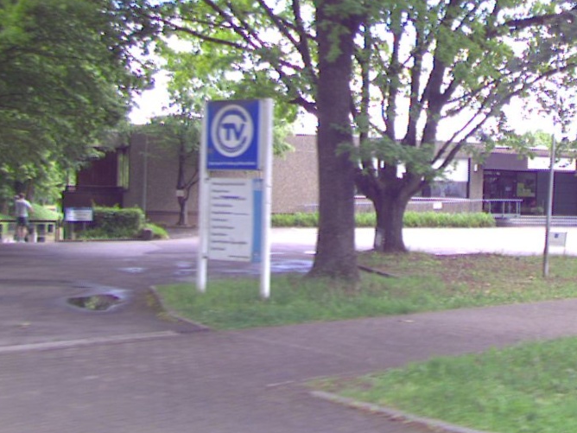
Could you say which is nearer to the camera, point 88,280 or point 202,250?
point 202,250

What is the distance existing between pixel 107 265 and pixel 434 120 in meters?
8.67

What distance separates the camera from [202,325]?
1060cm

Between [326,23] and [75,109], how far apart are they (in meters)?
19.0

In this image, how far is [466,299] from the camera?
13.4 meters

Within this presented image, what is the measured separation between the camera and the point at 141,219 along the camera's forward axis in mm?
40757

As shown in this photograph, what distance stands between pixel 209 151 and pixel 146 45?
16.5 metres

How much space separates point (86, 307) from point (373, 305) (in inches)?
163

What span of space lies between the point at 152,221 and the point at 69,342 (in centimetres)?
3167

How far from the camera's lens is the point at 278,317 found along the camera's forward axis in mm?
11079

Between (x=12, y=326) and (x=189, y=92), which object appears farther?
(x=189, y=92)

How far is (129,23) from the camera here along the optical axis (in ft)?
95.6

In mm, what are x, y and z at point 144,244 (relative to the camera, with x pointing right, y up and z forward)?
(-4554, -845, 28439)

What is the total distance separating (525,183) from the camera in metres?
49.1

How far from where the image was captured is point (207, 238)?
43.9ft

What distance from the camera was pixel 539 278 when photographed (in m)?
16.5

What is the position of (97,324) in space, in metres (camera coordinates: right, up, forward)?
(-2.24, -1.24, 10.56)

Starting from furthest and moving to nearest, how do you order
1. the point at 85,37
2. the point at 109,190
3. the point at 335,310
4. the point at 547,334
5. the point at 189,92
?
1. the point at 109,190
2. the point at 189,92
3. the point at 85,37
4. the point at 335,310
5. the point at 547,334

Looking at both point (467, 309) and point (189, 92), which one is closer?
point (467, 309)

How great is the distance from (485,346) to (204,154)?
19.9 feet

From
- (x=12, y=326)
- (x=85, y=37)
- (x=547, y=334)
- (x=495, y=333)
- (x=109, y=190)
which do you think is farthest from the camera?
(x=109, y=190)

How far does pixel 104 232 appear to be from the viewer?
34.2 metres

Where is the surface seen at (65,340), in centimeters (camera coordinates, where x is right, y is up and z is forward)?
(-235, -128, 954)
